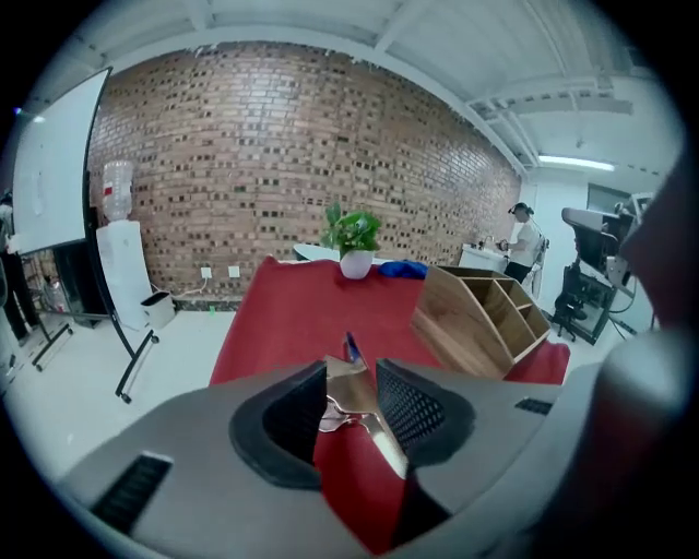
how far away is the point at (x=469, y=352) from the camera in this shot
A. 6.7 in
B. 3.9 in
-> A
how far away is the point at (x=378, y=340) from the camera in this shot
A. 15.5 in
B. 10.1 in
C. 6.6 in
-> B
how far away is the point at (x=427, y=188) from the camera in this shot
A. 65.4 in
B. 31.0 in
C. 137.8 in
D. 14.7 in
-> A
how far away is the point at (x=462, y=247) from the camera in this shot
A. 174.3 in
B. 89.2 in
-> B
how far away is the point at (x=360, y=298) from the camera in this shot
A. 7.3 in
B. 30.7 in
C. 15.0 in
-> C
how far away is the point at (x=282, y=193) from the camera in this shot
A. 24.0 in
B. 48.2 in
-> B
